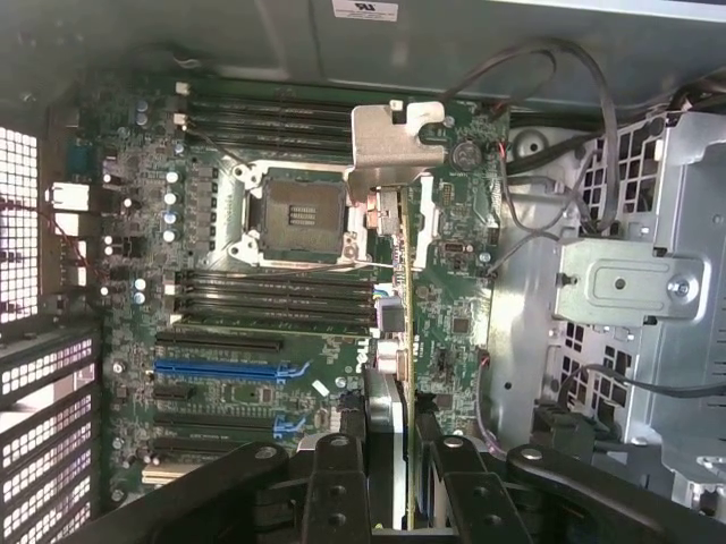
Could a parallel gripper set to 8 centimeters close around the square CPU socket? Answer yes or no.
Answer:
Yes.
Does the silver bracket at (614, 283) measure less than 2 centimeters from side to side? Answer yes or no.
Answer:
No.
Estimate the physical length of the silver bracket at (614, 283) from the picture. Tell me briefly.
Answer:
The estimated length of the silver bracket at (614, 283) is 8.5 centimeters.
